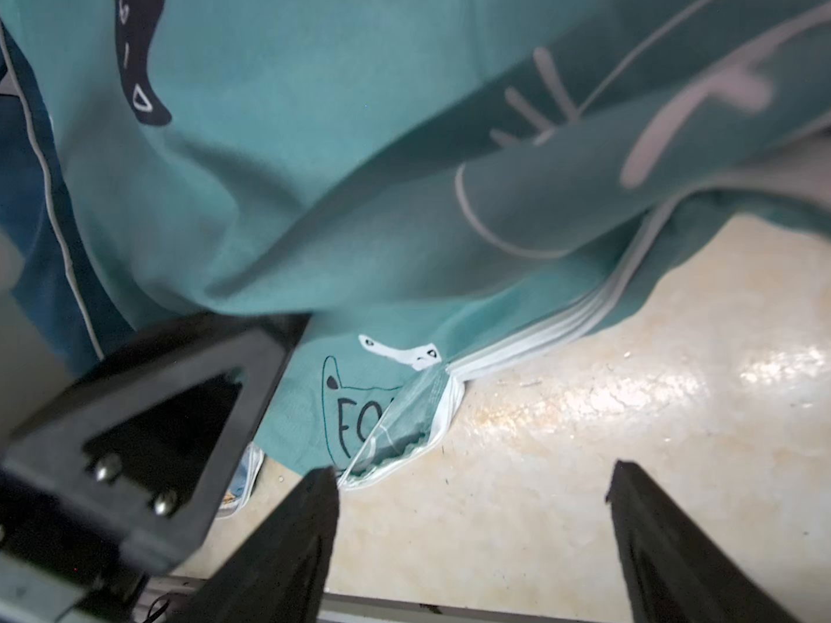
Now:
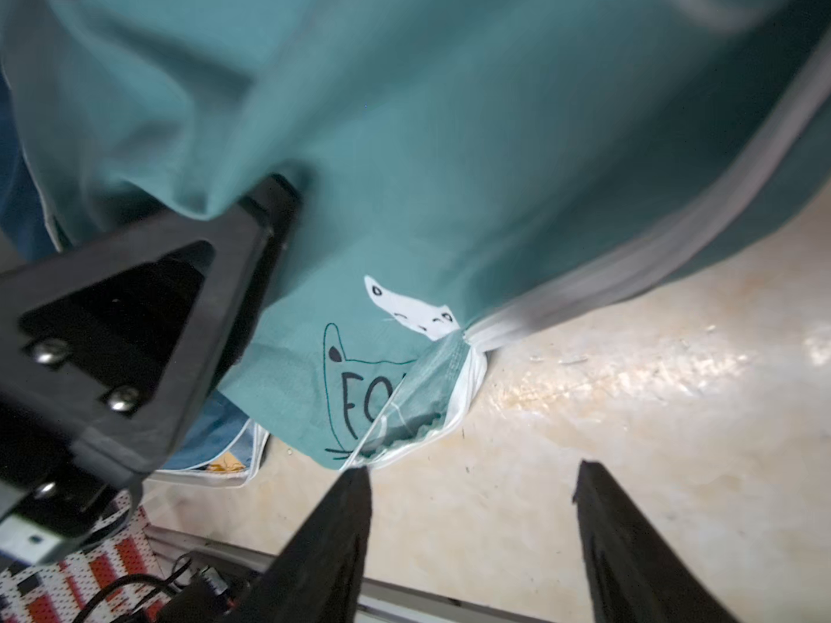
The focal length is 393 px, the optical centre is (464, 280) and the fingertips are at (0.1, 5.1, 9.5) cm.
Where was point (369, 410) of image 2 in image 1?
[361, 431]
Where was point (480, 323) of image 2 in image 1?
[460, 361]
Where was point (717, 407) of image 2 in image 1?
[636, 415]
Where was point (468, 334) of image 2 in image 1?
[450, 368]
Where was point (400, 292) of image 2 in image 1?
[388, 345]
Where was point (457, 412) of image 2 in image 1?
[439, 430]
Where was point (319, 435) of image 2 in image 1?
[316, 455]
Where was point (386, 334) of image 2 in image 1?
[377, 365]
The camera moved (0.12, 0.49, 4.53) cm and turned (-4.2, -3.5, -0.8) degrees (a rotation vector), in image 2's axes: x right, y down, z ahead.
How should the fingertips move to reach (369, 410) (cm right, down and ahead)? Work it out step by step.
Match in image 1: (361, 431)
Lens distortion: small
Corrected for the turn = (361, 431) rotated by (4.2, 3.5, 0.8) degrees = (387, 396)
Shift in x = 387 − 369 = 18 px
Pixels from centre = 387 − 464 = -77 px
Depth = (focal length × move right − pixels from centre × move ahead) ÷ shift = (393 × 0.12 − (-77) × 4.53) ÷ 18 = (47.16 − (-348.81)) ÷ 18 = 395.97 ÷ 18 = 22.0 cm
Right of the camera ≈ -5.3 cm
Down from the camera ≈ 6.8 cm
Offset = (right, down, depth) − fingertips = (-5.3, 6.8, 22.0) − (0.1, 5.1, 9.5) = (-5.4, 1.7, 12.5) cm
Between the fingers? no
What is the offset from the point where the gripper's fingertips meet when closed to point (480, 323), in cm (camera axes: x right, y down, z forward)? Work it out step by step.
Match in image 1: (460, 361)
Lens distortion: small
Corrected for the turn = (460, 361) rotated by (4.2, 3.5, 0.8) degrees = (483, 332)
Shift in y = 332 − 323 = 9 px, too small to triangulate
Depth by eye ≈ 15.9 cm
Right of the camera = (x − centre x) × depth ÷ focal length = (480 − 464) × 15.9 ÷ 393 = 0.6 cm
Down from the camera = (y − centre y) × depth ÷ focal length = (323 − 280) × 15.9 ÷ 393 = 1.7 cm
Offset = (right, down, depth) − fingertips = (0.6, 1.7, 15.9) − (0.1, 5.1, 9.5) = (0.5, -3.4, 6.4) cm
Between the fingers? no
